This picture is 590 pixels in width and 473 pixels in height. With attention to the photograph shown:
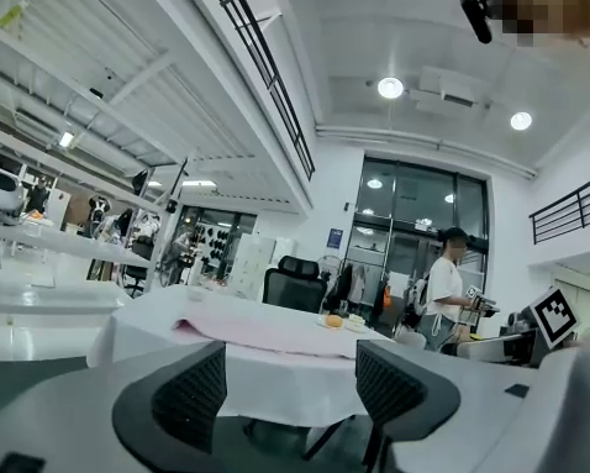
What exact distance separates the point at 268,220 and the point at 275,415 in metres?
4.669

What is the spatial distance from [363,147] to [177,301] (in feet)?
17.884

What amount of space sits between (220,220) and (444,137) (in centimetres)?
658.2

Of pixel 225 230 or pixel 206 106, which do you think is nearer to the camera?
pixel 206 106

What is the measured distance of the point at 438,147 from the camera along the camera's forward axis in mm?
3965

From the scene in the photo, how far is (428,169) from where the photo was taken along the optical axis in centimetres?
446.8

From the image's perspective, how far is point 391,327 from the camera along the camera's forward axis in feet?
12.096

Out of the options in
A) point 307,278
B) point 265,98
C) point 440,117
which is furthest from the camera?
point 440,117

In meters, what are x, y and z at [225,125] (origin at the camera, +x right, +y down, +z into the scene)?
(-0.983, -1.596, 2.369)

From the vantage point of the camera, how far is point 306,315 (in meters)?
1.055

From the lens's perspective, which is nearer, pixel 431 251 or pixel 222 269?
pixel 431 251

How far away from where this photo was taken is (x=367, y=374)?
73 millimetres

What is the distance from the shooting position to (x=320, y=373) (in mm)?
446

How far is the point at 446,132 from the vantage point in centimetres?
369.3

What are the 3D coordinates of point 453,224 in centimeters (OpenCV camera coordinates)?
(404.0, -37.1, 393.1)

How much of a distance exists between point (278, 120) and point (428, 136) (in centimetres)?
414.8

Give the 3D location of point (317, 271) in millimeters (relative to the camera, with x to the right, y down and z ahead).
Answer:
(199, 300, 1590)

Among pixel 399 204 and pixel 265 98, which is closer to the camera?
pixel 265 98

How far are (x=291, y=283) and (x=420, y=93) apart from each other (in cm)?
490.8

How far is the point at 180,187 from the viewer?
139.0 cm

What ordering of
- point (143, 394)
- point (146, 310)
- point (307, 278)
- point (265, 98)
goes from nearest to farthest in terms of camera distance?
point (143, 394), point (146, 310), point (307, 278), point (265, 98)

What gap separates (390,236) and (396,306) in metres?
1.685

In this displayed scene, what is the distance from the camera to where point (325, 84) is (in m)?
3.846
